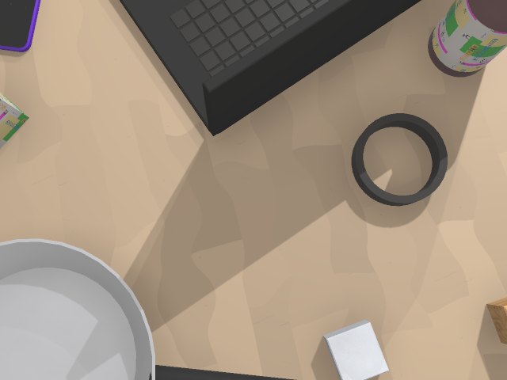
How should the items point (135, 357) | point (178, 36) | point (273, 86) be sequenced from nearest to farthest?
point (273, 86) → point (135, 357) → point (178, 36)

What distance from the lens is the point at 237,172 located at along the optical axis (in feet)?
1.800

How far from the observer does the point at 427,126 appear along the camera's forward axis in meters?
0.529

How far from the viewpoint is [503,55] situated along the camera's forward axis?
0.564 meters

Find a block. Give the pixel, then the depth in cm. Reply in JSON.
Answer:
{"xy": [356, 351], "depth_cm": 49.5}

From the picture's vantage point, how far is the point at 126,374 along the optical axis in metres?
0.517

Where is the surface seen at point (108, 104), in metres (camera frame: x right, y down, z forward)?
(-0.153, -0.090, 0.560)

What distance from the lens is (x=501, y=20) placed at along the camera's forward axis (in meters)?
0.438

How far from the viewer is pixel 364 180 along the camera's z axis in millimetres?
522

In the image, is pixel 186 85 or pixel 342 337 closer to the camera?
pixel 342 337

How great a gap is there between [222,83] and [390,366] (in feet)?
1.109

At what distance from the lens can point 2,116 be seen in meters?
0.519

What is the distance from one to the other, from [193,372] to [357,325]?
0.160 meters

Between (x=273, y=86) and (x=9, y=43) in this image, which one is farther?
(x=9, y=43)

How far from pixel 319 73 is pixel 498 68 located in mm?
190

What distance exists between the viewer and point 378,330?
0.525 metres

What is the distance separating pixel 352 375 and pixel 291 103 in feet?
0.912

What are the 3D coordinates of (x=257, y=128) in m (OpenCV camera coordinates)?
(0.005, -0.064, 0.555)
